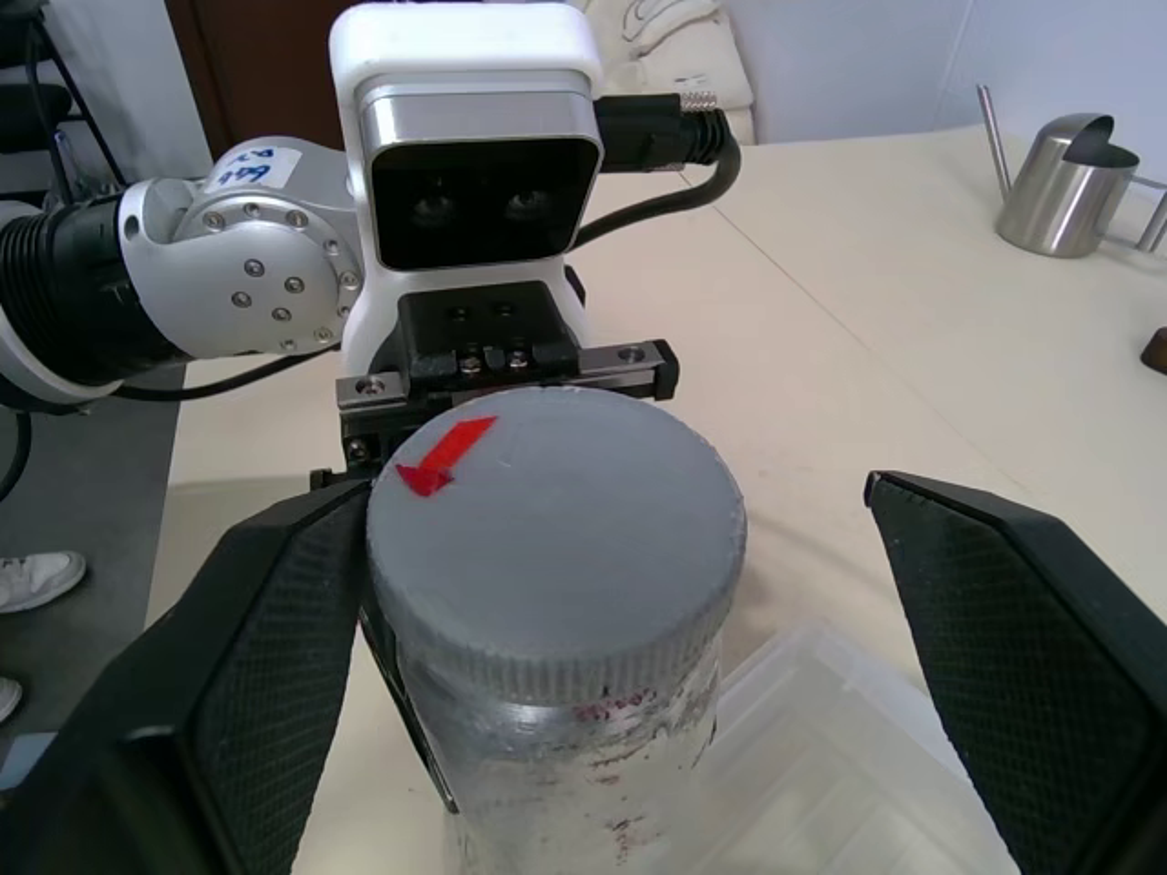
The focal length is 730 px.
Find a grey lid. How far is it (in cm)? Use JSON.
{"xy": [569, 569], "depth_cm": 7.8}
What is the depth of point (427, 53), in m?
0.113
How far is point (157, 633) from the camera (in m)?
0.064
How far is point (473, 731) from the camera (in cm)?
8.4
